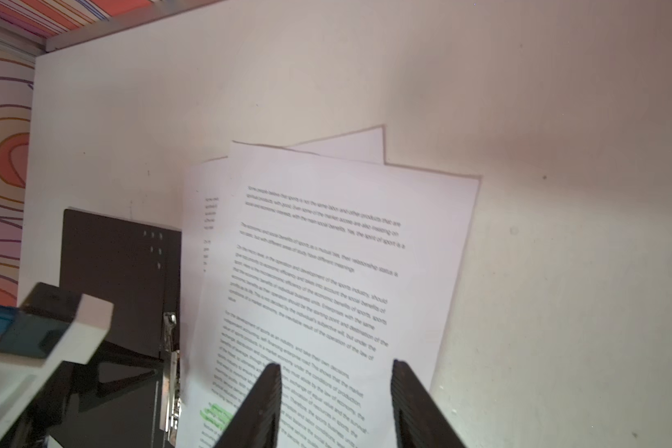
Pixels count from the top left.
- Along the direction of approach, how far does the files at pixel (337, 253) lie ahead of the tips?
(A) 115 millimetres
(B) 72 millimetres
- A
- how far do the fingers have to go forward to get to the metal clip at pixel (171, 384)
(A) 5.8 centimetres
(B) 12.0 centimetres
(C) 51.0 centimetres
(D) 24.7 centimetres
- B
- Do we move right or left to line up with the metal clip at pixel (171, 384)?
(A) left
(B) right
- A
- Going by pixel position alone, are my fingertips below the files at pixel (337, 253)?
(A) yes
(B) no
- A
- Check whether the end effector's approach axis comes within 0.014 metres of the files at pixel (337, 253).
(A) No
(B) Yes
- A
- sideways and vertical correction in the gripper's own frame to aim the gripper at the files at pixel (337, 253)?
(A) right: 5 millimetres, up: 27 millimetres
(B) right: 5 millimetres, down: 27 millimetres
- B
